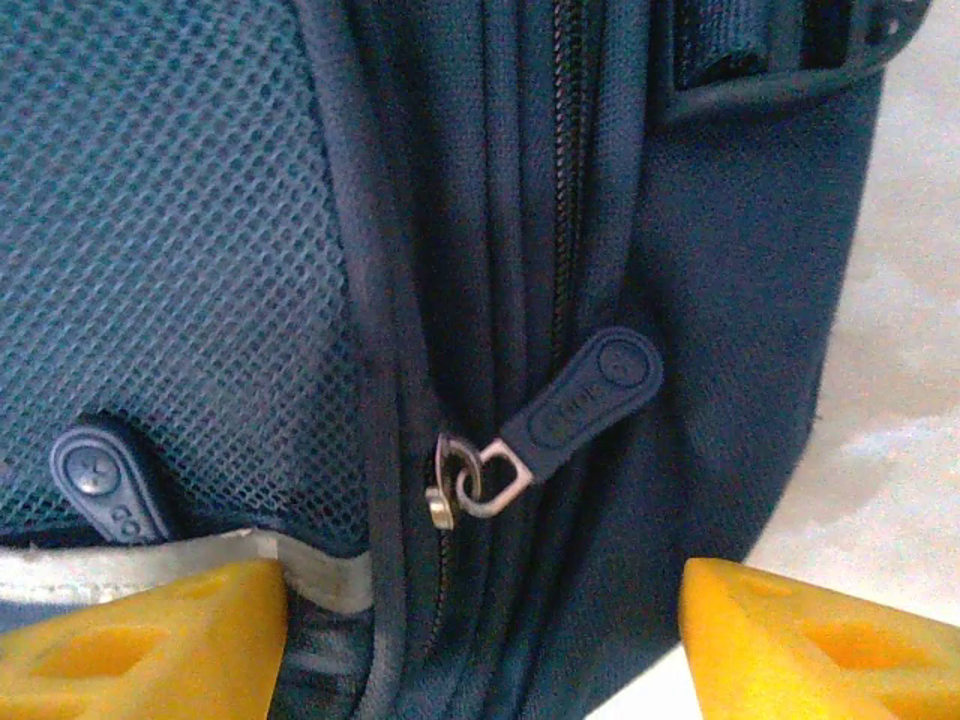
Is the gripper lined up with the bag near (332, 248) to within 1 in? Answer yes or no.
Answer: no
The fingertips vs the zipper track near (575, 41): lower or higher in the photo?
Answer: lower
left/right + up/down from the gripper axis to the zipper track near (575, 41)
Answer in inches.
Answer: 0.5 in to the right / 3.1 in up
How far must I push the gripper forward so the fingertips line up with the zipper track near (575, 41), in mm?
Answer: around 23 mm
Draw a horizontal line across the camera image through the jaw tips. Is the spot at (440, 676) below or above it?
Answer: below
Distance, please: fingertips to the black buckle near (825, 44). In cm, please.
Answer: around 9.3 cm
